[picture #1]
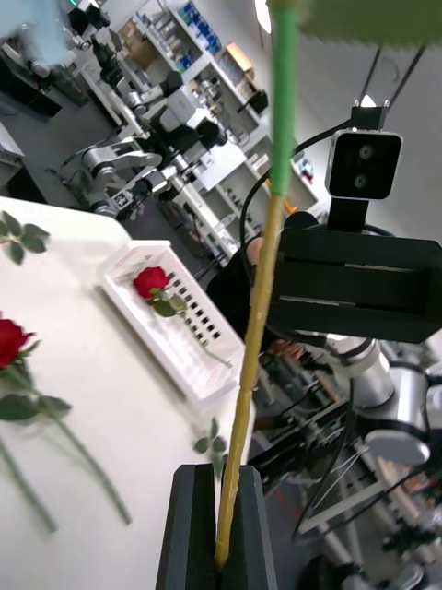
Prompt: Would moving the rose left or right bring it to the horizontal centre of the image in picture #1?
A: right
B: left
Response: A: right

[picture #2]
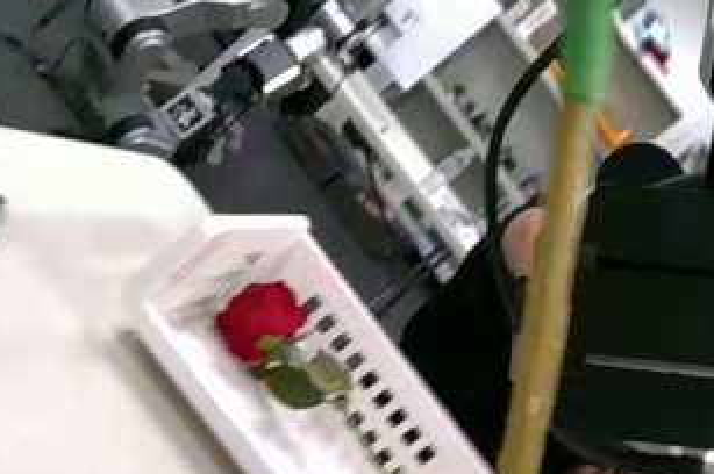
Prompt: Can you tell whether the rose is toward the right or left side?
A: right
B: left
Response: B: left

